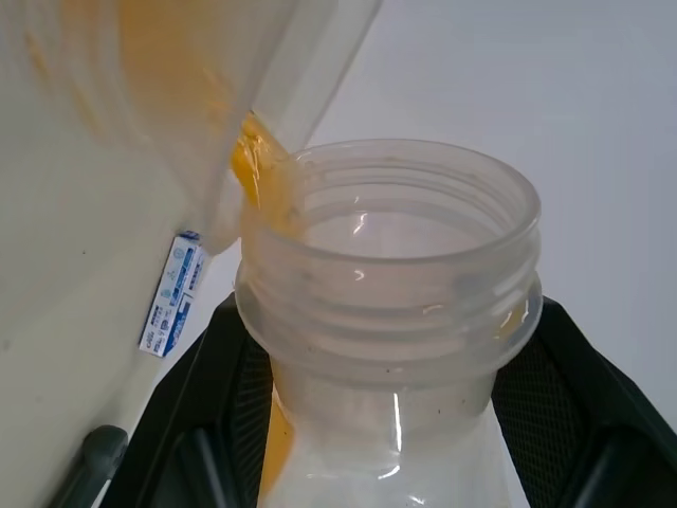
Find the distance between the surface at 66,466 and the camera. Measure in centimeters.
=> about 48.3 cm
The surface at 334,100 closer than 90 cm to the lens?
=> yes
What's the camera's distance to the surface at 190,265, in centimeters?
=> about 51.0 cm
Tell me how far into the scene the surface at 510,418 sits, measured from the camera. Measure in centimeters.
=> about 7.8 cm
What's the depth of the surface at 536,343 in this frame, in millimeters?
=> about 72 mm
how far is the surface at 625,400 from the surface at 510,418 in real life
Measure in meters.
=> about 0.021 m
